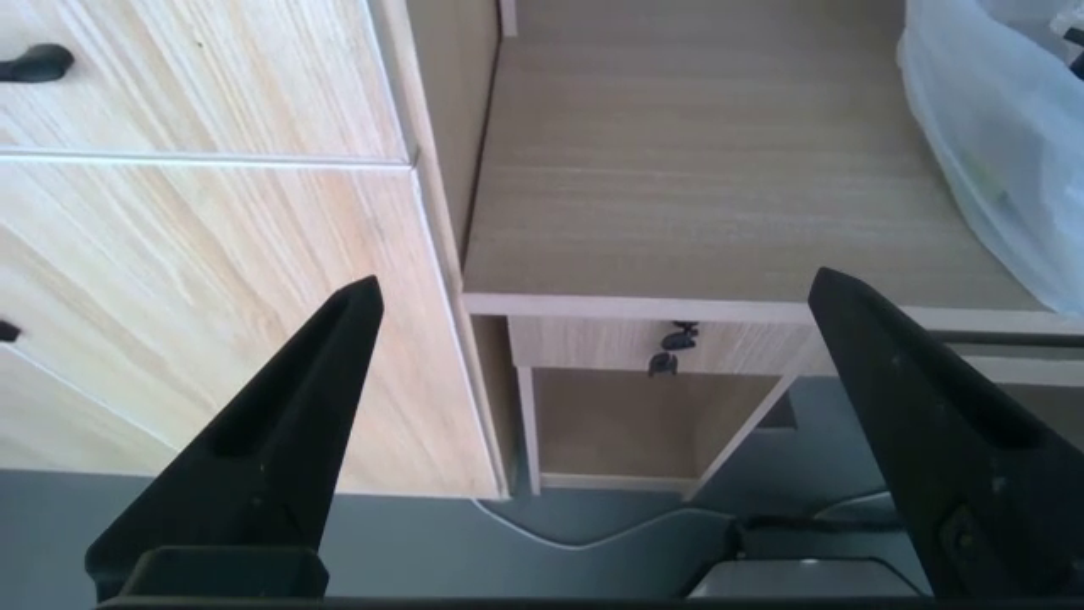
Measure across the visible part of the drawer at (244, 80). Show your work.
Physical size ≈ 17.0 cm
Endpoints: (58, 80), (387, 80)
Size in pixels = 387 − 58 = 329 px
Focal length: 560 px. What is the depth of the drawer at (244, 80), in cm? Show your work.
Depth = focal length × physical size / size in pixels = 560 × 17.0 / 329 = 28.9 cm
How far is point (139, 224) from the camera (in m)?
0.374
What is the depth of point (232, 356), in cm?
53.6
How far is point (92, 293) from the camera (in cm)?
45.3
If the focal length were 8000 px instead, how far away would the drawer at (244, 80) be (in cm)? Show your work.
Depth = focal length × physical size / size in pixels = 8000 × 17.0 / 329 = 413.4 cm
